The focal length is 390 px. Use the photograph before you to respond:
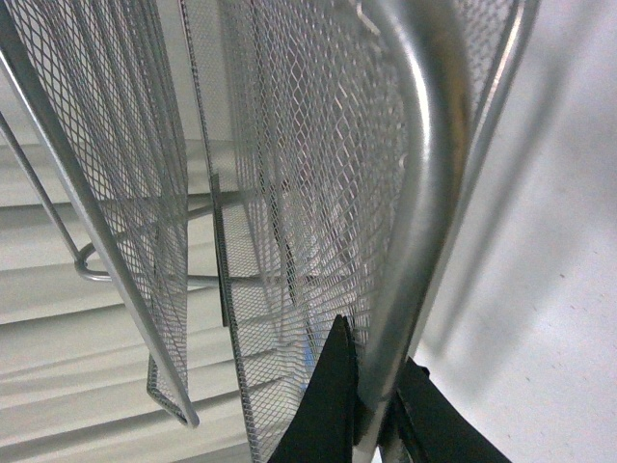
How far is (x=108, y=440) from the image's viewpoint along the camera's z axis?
29.02 inches

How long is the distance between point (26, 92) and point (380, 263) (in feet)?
0.293

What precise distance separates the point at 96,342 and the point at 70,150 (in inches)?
22.38

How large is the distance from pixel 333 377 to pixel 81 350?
0.622 m

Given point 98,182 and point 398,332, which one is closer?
point 398,332

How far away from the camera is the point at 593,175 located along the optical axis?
4.46 inches

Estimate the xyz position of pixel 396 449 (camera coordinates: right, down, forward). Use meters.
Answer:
(0.017, 0.040, 0.072)

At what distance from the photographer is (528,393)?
0.508 ft

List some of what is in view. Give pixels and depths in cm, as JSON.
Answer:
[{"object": "rack", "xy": [424, 193], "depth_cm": 6.8}]

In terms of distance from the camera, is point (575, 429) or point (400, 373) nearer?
point (400, 373)

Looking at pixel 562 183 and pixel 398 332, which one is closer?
pixel 398 332

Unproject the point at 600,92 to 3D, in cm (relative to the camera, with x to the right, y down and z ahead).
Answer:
(8.2, -4.1, 10.7)

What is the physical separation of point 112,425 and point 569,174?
0.839 m

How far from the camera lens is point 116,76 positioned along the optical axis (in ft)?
0.574

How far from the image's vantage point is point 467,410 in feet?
0.652

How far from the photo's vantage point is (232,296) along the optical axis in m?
0.305

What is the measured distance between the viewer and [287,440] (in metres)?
0.062

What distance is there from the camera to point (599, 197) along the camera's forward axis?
0.371 feet
